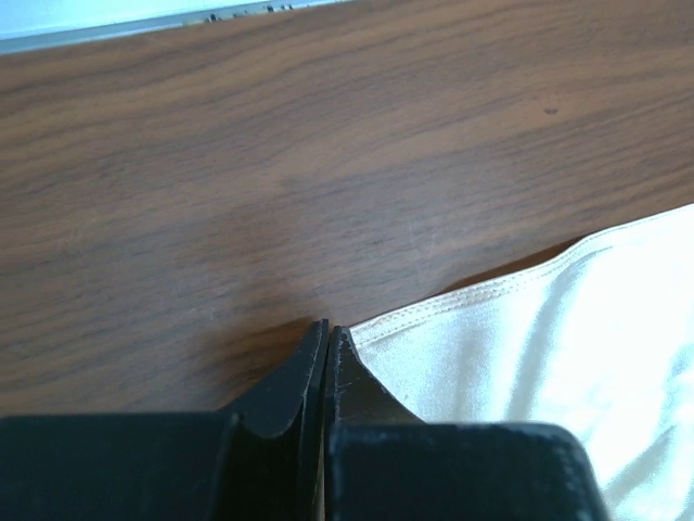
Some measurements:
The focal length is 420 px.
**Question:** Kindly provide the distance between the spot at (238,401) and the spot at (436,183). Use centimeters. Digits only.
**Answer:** 11.8

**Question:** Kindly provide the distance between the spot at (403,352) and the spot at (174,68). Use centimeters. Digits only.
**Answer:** 13.4

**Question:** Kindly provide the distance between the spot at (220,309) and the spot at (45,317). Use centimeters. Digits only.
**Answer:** 5.7

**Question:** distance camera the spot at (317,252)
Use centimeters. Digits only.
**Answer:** 15.9

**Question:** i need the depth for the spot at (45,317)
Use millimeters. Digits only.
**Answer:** 141

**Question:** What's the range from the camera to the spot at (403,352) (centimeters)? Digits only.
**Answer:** 16.3

